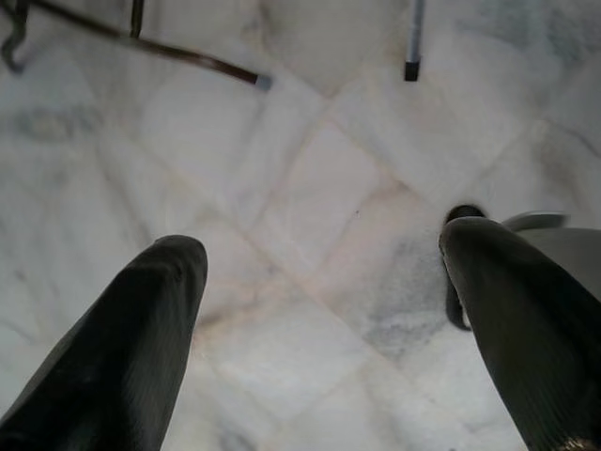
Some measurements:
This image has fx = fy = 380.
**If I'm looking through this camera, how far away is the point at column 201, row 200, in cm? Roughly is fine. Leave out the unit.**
74

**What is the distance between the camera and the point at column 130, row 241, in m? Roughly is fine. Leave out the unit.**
0.81

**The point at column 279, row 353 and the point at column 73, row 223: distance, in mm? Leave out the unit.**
554

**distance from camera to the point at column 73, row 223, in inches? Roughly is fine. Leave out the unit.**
34

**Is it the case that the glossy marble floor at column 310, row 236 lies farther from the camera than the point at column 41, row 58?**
Nope

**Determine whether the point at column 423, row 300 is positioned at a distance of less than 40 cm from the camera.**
Nope

